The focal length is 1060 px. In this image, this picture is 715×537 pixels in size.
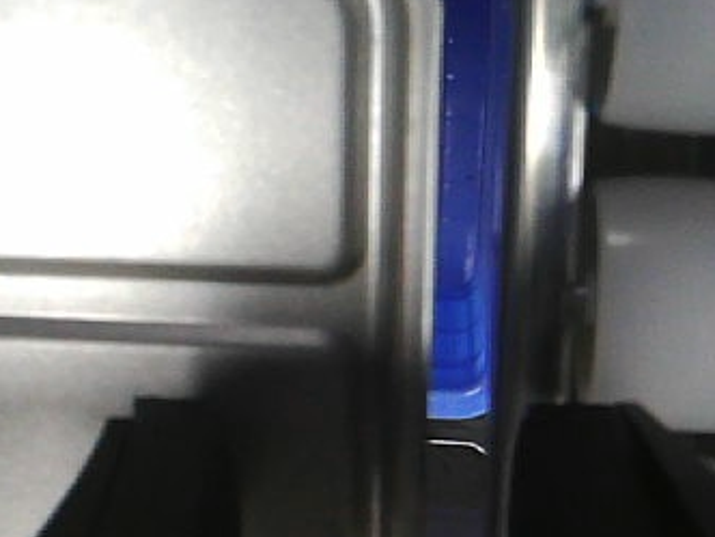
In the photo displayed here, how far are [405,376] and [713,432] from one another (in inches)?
1.64

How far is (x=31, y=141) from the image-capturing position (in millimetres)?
120

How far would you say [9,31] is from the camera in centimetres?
11.6

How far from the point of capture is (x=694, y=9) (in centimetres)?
11.7

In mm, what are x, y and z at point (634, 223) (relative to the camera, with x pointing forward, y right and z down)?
(128, 33, -5)

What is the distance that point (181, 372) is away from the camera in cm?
12.7

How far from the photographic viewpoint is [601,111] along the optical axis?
0.12 metres

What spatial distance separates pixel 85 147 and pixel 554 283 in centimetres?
5.8

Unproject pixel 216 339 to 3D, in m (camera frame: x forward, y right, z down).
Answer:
(0.125, -0.016, 0.008)

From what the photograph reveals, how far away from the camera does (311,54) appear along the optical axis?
0.12 m

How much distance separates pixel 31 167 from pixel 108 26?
1.9 cm

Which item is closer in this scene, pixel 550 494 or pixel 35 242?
pixel 550 494

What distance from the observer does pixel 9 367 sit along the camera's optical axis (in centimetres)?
12.8

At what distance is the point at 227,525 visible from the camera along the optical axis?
0.352ft

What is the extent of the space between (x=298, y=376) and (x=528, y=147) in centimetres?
3.9

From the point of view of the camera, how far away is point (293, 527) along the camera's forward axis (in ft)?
0.43

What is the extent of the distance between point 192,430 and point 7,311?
0.112 feet

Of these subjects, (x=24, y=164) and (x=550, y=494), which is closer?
(x=550, y=494)

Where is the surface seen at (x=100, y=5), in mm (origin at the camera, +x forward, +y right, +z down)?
(115, -28, -29)
